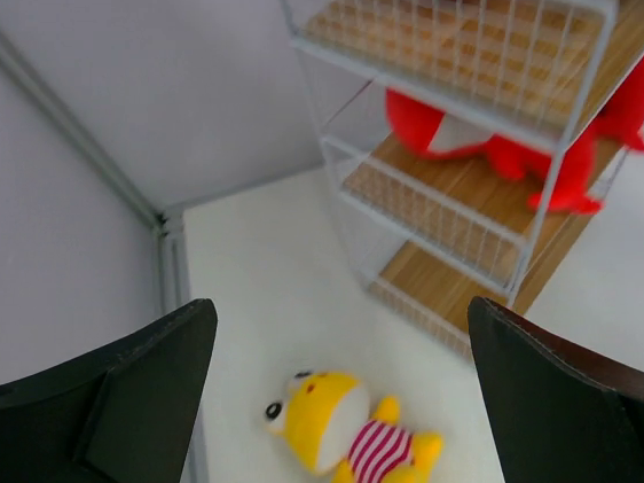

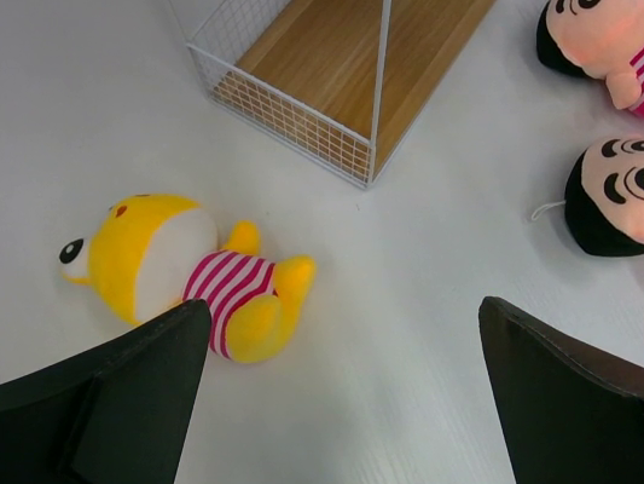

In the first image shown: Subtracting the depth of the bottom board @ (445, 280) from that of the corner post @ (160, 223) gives twenty centimetres.
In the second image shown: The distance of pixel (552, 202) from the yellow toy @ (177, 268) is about thirty-five centimetres.
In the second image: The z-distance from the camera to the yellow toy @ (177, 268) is thirty-six centimetres.
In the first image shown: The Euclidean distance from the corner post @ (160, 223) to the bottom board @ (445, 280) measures fifty-one centimetres.
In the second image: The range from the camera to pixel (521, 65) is fifty centimetres.
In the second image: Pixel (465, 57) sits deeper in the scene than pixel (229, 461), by thirteen centimetres.
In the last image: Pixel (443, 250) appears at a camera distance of forty-three centimetres.
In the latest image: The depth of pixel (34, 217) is forty-six centimetres.
